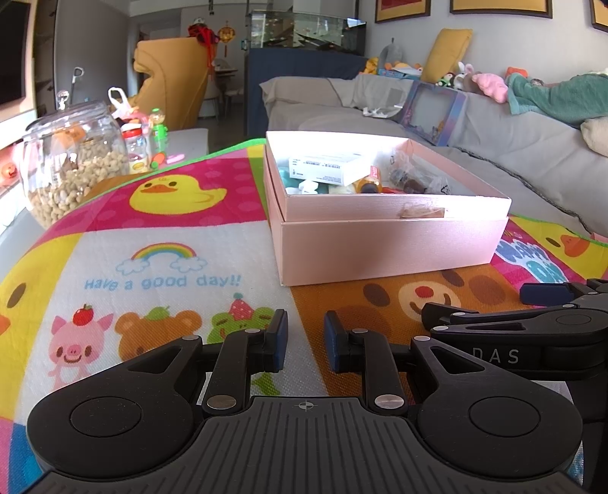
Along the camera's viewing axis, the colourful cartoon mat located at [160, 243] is 23 cm out.
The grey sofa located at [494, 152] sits 88 cm from the camera.
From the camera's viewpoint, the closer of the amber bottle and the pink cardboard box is the pink cardboard box.
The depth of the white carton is 27 cm.
